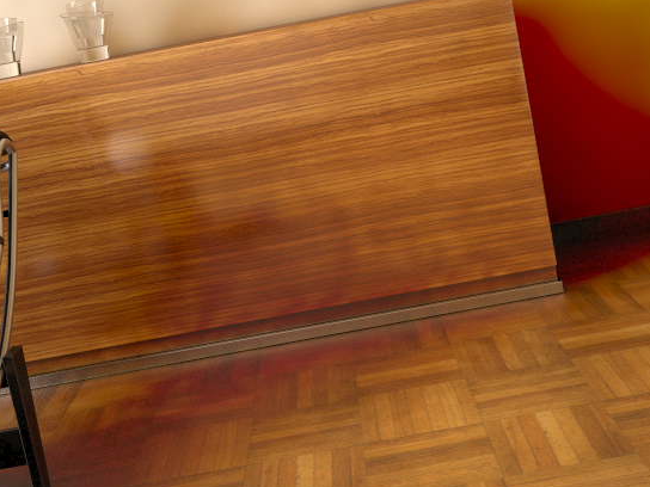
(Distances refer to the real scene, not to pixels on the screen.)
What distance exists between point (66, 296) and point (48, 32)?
0.87m

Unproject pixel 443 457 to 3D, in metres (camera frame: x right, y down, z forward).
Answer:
(0.24, 0.43, 2.25)

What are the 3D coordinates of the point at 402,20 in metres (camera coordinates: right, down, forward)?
(0.22, -0.62, 2.91)

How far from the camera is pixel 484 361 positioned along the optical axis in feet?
8.90

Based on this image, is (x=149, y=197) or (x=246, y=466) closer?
(x=246, y=466)

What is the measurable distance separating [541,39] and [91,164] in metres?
1.48

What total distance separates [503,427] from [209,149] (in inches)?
45.7

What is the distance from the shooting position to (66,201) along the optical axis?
3013 millimetres

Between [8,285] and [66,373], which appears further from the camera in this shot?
[66,373]

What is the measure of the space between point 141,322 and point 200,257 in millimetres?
256

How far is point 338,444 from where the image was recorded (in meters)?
2.40

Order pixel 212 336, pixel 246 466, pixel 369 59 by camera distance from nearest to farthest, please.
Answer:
pixel 246 466 < pixel 369 59 < pixel 212 336

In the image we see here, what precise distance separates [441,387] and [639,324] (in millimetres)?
563

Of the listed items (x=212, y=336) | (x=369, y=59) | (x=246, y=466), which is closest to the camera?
(x=246, y=466)

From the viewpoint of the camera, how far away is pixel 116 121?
296 centimetres

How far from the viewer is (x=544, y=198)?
3028 mm

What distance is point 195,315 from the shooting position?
3094mm

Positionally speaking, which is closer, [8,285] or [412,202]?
[8,285]

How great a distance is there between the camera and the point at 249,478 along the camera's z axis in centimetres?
233

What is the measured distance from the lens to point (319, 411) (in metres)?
2.60

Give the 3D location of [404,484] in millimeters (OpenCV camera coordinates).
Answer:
(155, 464, 2171)

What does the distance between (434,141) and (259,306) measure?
0.69m

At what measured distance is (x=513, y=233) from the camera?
3.05 metres
